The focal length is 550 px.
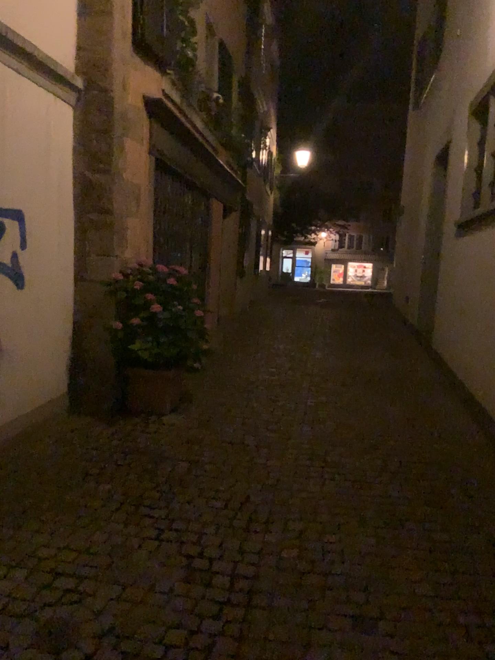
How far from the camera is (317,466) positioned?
3809 mm

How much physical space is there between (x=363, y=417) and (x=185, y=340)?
170 cm

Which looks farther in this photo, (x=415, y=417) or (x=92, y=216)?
(x=415, y=417)

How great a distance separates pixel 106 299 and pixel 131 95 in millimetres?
1774

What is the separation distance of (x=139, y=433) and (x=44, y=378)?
849 mm

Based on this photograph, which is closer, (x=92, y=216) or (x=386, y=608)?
(x=386, y=608)

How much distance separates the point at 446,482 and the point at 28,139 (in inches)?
142

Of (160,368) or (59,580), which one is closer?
(59,580)

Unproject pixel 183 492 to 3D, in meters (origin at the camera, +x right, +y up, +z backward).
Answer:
(-0.39, -1.04, -3.34)

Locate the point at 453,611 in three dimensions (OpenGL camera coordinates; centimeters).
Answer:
(88, -122, -231)

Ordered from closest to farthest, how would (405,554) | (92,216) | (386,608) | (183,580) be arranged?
(386,608) → (183,580) → (405,554) → (92,216)

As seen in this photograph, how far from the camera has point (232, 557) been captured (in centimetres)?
271

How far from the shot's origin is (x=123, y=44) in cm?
453

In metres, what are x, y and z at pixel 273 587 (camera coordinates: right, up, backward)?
(0.12, -1.21, -2.49)

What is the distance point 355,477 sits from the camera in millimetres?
3637

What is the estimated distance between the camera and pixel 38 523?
289 centimetres

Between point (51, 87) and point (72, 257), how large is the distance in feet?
4.16

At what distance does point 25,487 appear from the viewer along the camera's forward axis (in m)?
3.24

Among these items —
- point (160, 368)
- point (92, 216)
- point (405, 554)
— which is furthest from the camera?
point (160, 368)

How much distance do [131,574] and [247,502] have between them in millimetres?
926

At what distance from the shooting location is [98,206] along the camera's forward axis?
4492mm

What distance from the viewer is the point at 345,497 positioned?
3346mm

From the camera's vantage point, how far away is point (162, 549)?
2.73m
